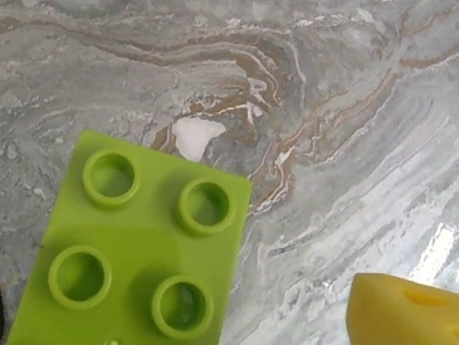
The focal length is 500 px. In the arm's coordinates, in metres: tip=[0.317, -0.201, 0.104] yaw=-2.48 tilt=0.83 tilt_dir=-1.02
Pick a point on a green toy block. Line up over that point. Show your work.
Green toy block: at (115, 335)
Going straight down, the gripper lands at: (171, 301)
Error right in the image ≈ -0.010 m
Error up in the image ≈ -0.005 m
Image right, in the arm's axes = (cos(yaw), sin(yaw)) = (cos(-2.48), sin(-2.48)) = (-0.789, -0.614)
Image up, in the arm's axes = (-sin(yaw), cos(yaw)) = (0.614, -0.789)
Move = error right × image right + error up × image up = -0.010 × (-0.789, -0.614) + (-0.005) × (0.614, -0.789) = (0.005, 0.010) m
Goal = tip + move = (0.317, -0.201) + (0.005, 0.010) = (0.322, -0.191) m
Distance to move = √(0.005² + 0.010²) = 0.011 m
Lined up already (within 0.02 m)? 0.011 < 0.02, so yes
